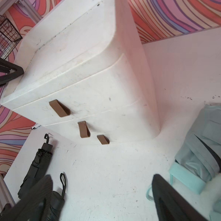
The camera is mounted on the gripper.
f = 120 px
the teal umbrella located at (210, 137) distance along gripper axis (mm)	117
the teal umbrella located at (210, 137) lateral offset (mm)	191 right
